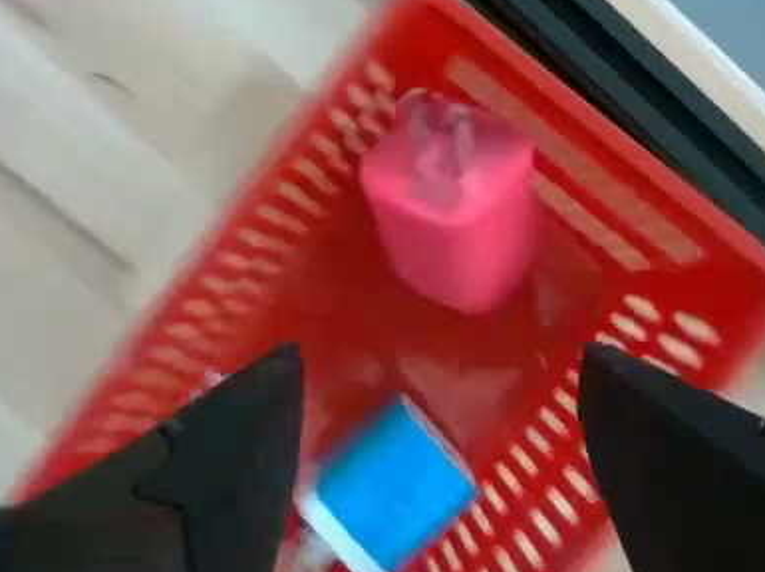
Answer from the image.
hand lined up w/ the pink USB charger at column 446, row 169 to within 11 mm? Answer yes or no.
no
